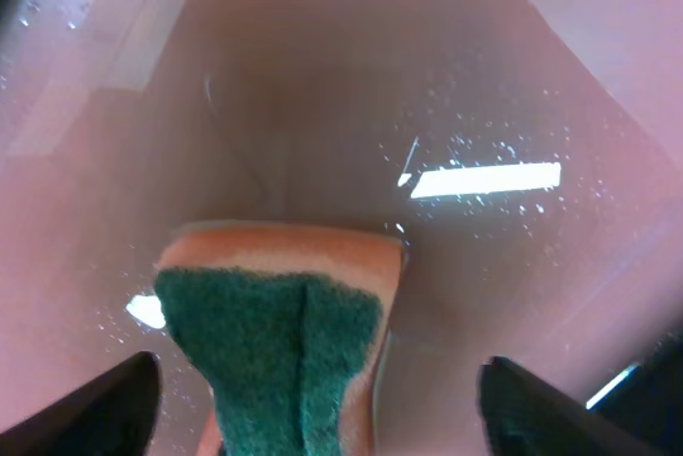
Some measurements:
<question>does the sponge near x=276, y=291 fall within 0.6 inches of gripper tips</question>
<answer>no</answer>
